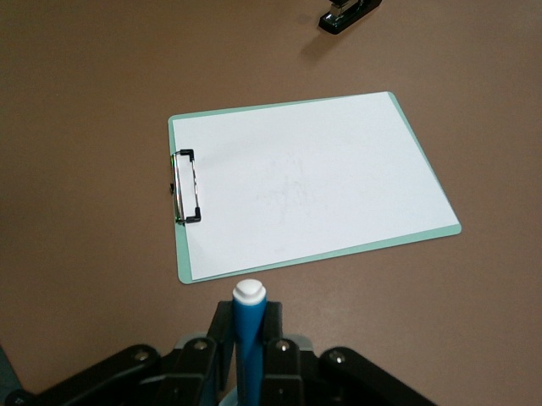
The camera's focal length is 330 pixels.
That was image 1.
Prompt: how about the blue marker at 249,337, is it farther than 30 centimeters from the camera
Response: no

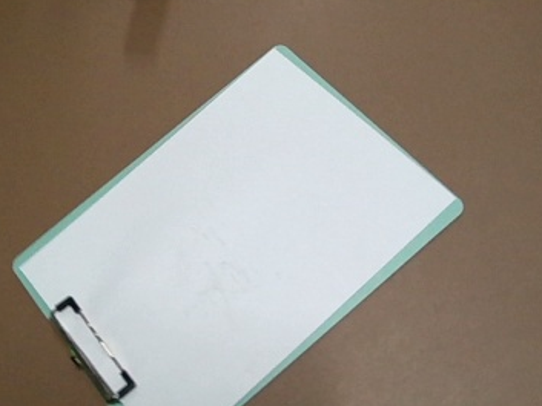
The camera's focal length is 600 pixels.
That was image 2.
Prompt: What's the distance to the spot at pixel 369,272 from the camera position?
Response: It's roughly 45.6 centimeters from the lens.

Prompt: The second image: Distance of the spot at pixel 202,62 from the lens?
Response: Roughly 55.3 centimeters.

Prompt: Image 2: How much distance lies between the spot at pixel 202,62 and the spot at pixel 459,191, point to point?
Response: It comes to 25.6 centimeters.

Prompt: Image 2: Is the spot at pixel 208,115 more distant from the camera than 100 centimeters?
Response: no

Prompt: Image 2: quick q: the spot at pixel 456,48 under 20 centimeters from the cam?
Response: no

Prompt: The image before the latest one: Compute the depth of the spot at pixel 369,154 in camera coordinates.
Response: About 40.7 centimeters.

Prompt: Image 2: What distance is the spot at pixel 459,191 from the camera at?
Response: About 47.4 centimeters from the camera.

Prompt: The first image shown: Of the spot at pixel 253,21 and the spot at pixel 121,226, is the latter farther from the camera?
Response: no

